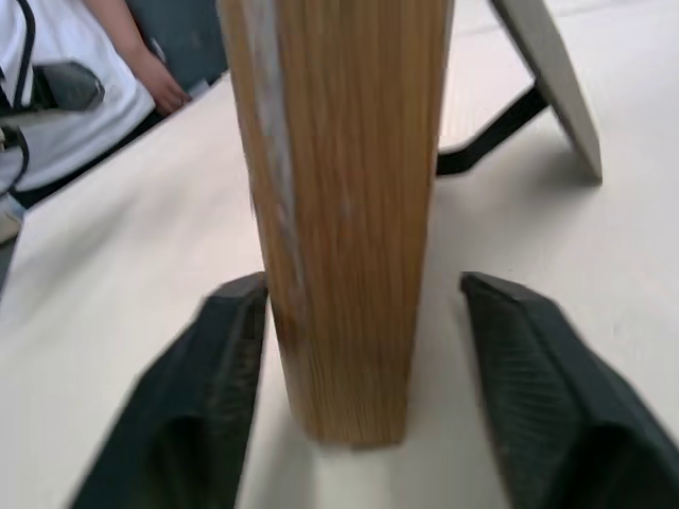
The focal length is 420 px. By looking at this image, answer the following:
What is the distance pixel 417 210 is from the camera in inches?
2.91

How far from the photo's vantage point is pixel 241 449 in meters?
0.076

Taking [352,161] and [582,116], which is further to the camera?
[582,116]

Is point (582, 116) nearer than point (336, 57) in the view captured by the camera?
No

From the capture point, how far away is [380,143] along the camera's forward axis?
6.9cm

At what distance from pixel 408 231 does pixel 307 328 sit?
2.8 cm

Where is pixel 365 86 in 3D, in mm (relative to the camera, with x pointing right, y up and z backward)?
(5, 26, -65)

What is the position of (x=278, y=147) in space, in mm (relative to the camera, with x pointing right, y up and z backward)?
(-9, 18, -69)

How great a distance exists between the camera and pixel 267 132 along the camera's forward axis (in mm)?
69

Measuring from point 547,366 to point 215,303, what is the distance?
0.059 metres

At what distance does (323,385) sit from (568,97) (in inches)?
3.99

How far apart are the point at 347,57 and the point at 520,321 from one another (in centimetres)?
5.4

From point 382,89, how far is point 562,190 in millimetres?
103

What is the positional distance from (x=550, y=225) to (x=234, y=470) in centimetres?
11.5

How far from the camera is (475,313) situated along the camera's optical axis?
97 mm

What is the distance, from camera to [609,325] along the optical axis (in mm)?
101

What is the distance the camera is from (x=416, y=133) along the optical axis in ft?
0.227

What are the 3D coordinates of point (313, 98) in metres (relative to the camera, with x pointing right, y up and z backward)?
(-0.003, 0.024, -0.065)

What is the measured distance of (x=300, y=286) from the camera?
79 millimetres

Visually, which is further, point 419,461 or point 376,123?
point 419,461

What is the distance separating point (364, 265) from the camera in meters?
0.076
